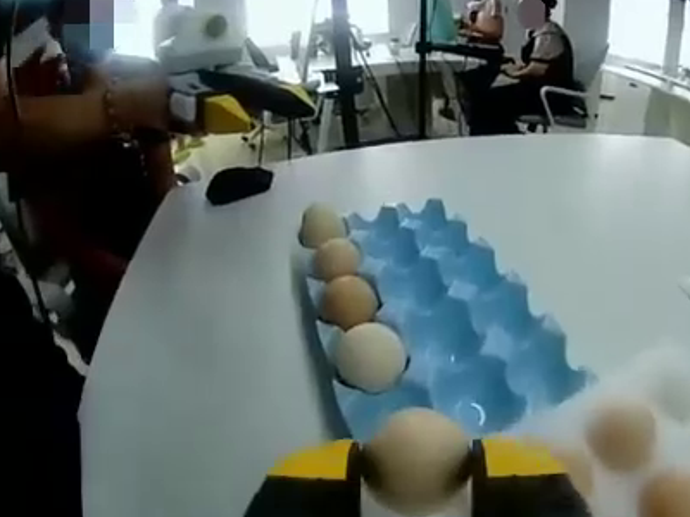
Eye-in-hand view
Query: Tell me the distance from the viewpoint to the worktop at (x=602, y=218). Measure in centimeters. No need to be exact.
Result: 35 cm.
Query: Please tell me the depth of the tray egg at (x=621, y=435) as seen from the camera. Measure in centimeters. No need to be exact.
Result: 12 cm.
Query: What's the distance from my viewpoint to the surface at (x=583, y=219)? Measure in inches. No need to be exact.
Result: 14 in.
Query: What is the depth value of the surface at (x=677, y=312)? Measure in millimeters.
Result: 217 mm.
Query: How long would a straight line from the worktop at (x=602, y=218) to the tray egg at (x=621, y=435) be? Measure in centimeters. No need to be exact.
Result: 32 cm.
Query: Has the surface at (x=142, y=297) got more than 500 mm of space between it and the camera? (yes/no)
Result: No.
